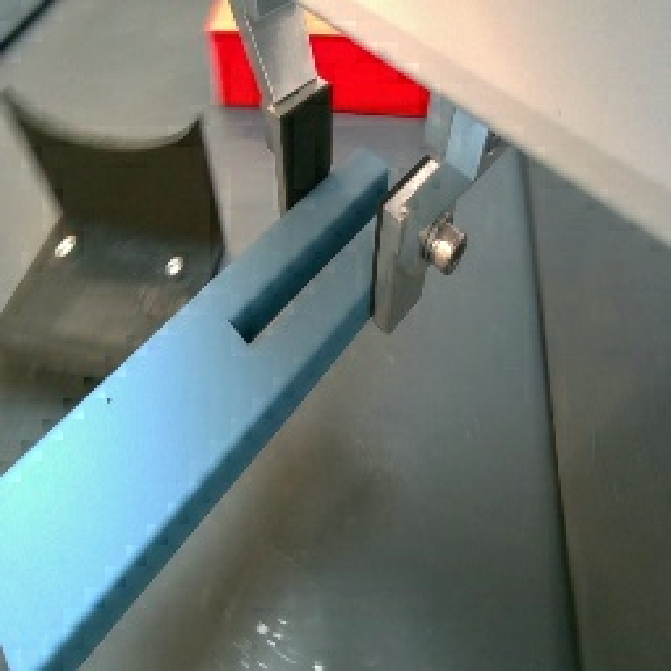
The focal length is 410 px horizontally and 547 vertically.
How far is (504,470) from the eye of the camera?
211 mm

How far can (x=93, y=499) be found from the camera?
10.3 centimetres

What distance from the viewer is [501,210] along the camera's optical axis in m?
0.299

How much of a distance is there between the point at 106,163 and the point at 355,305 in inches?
7.79

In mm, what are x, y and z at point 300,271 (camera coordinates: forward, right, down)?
(142, -10, -17)

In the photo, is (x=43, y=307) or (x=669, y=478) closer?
(x=669, y=478)

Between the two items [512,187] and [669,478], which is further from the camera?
[512,187]

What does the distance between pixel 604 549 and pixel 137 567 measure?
185 millimetres

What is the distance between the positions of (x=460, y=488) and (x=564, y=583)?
0.178 feet

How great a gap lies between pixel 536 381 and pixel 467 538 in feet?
0.278

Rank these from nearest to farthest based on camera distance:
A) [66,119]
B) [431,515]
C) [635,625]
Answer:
[635,625] → [431,515] → [66,119]

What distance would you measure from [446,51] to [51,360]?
0.832 ft

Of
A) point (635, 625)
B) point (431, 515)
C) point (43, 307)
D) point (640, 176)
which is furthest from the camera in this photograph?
point (43, 307)

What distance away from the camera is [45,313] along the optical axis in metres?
0.247

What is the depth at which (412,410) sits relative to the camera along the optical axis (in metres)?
0.227

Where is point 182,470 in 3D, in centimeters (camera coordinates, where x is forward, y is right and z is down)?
(10.8, -3.8, 2.7)

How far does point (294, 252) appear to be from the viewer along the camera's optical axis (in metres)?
0.140

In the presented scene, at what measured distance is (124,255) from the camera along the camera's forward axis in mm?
268

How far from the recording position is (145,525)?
0.332 ft

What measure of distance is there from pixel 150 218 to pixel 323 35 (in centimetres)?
17.0

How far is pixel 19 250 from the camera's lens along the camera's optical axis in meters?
0.280

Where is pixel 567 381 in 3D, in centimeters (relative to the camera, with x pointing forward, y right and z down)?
(21.8, 12.9, 1.8)

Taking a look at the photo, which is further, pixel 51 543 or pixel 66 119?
pixel 66 119
